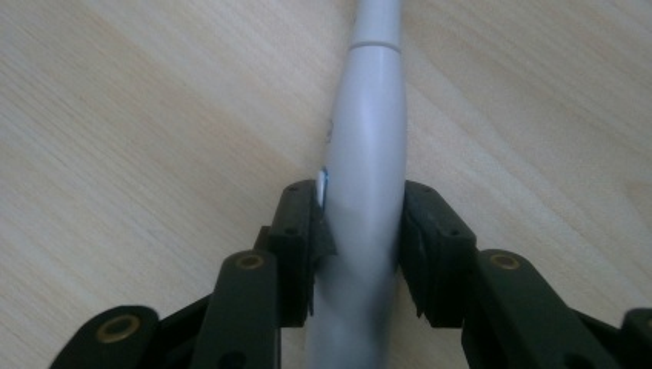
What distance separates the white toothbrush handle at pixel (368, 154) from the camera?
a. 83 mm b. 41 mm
a
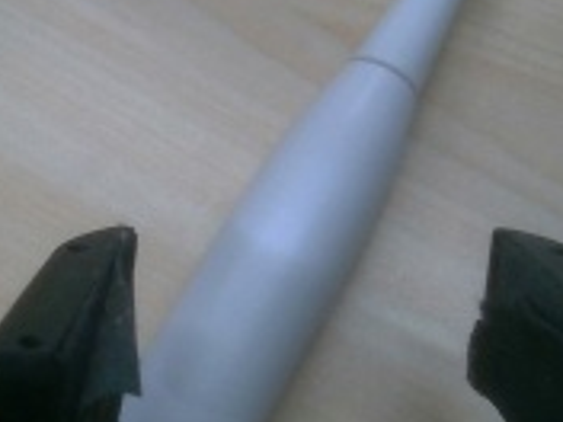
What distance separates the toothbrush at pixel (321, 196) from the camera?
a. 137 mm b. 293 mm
a
